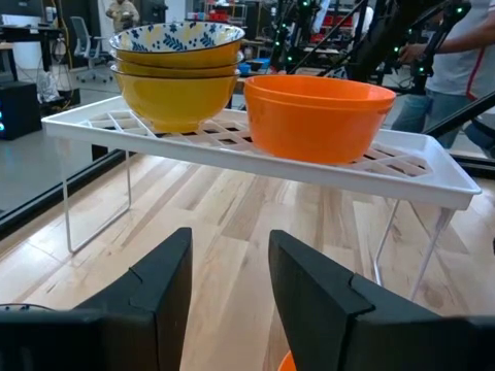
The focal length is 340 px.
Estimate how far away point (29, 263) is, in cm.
36.0
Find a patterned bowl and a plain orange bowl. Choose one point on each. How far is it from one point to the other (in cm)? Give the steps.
Patterned bowl: at (161, 53), depth ≈ 26.0 cm
Plain orange bowl: at (301, 132), depth ≈ 24.2 cm
Offset across the image ≈ 12.3 cm
Depth offset = 26.0 - 24.2 = 1.8 cm
Distance = sqrt(offset across the image^2 + depth offset^2) = sqrt(12.3^2 + 1.8^2) = 12.4 cm
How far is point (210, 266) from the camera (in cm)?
37.2
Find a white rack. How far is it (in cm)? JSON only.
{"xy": [382, 176], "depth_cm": 22.3}
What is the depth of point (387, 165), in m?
0.274
